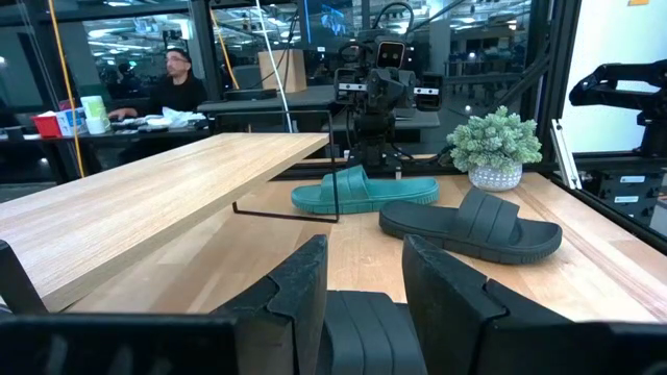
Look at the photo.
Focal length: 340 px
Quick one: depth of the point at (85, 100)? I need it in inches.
About 84.3 inches.
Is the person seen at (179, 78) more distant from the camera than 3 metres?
No.
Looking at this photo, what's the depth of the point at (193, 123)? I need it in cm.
Maybe 203.2 centimetres.
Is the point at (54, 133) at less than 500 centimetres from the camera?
Yes.
